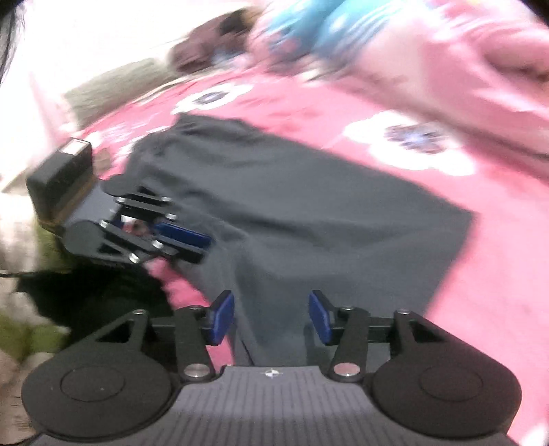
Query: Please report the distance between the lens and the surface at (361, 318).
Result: about 0.091 m
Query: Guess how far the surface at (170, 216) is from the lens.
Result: about 0.256 m
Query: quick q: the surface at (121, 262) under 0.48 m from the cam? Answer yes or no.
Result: yes
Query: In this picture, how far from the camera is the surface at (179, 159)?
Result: about 0.363 m
